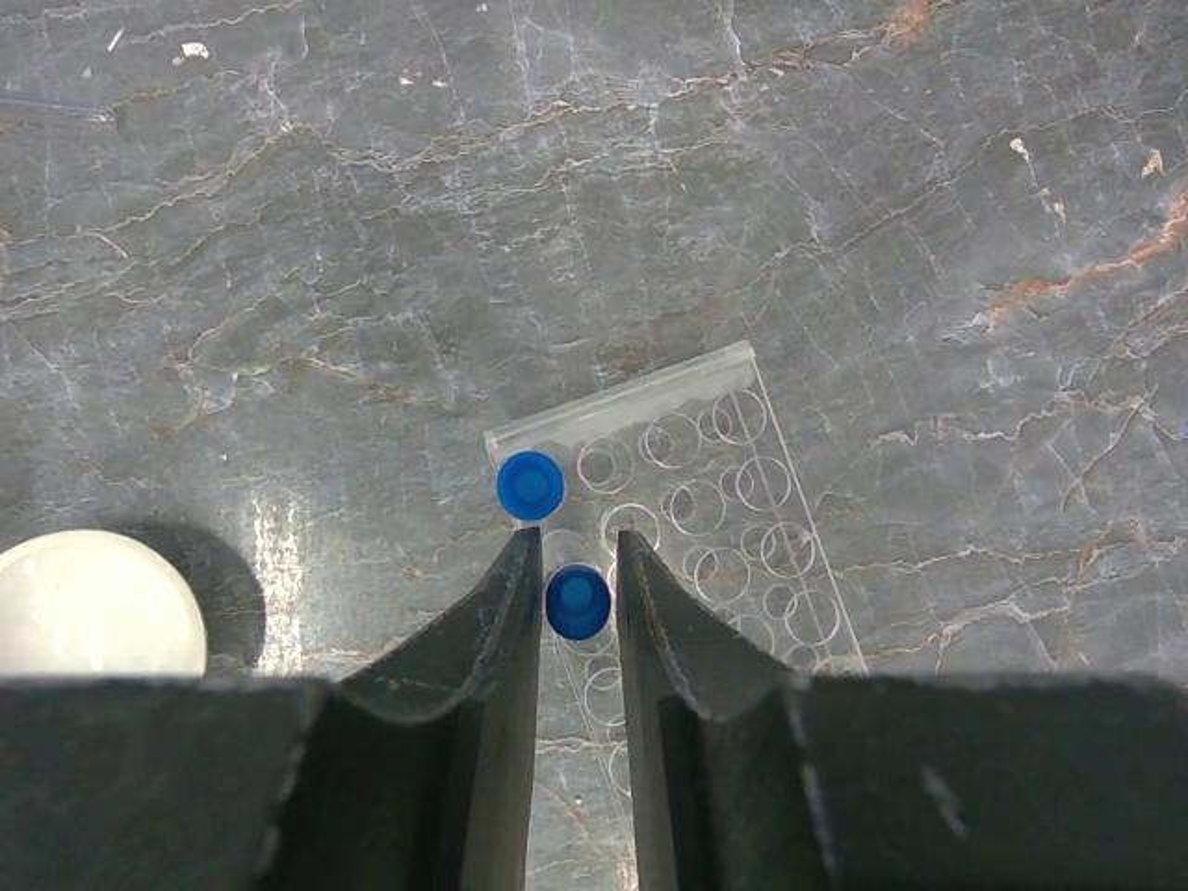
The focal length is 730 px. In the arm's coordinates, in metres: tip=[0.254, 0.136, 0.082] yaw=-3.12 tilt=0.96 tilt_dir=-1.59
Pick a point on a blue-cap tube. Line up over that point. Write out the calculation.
Blue-cap tube: pixel (578, 598)
Spot straight below the gripper: (580, 548)
Offset right in the picture ~ -0.001 m
Offset up in the picture ~ -0.008 m
Picture right, in the arm's axes = (cos(yaw), sin(yaw)) = (cos(-3.12), sin(-3.12)) = (-1.000, -0.022)
Picture up, in the arm's axes = (-sin(yaw), cos(yaw)) = (0.022, -1.000)
Move = offset right * picture right + offset up * picture up = -0.001 * (-1.000, -0.022) + (-0.008) * (0.022, -1.000) = (0.001, 0.008) m
Goal = tip + move = (0.254, 0.136) + (0.001, 0.008) = (0.255, 0.144) m
Distance to move = sqrt(0.001**2 + 0.008**2) = 0.008 m
Lined up before moving (within 0.02 m)? 0.008 < 0.02, so yes
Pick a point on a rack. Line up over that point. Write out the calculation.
Rack: pixel (743, 503)
Spot straight below the gripper: (580, 548)
Offset right in the picture ~ 0.054 m
Offset up in the picture ~ 0.011 m
Picture right, in the arm's axes = (cos(yaw), sin(yaw)) = (cos(-3.12), sin(-3.12)) = (-1.000, -0.022)
Picture up, in the arm's axes = (-sin(yaw), cos(yaw)) = (0.022, -1.000)
Move = offset right * picture right + offset up * picture up = 0.054 * (-1.000, -0.022) + 0.011 * (0.022, -1.000) = (-0.054, -0.012) m
Goal = tip + move = (0.254, 0.136) + (-0.054, -0.012) = (0.200, 0.124) m
Distance to move = sqrt((-0.054)**2 + (-0.012)**2) = 0.055 m
Lined up before moving (within 0.02 m)? 0.055 >= 0.02, so no
